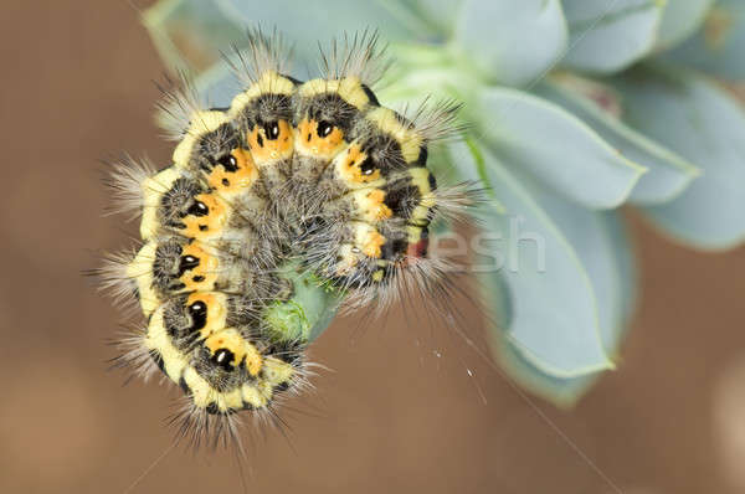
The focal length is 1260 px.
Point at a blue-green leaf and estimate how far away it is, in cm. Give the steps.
Location: (537, 276)
Endpoints: (474, 147), (581, 372)
Span in the image = √((581 − 474)² + (372 − 147)²) = 249 px
Physical span ≈ 1.4 cm
Distance = focal length × physical span / span in the image = 1260 × 1.4 / 249 = 7.1 cm
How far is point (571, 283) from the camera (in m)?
0.07
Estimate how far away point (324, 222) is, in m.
0.06
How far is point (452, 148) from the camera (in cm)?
6.6
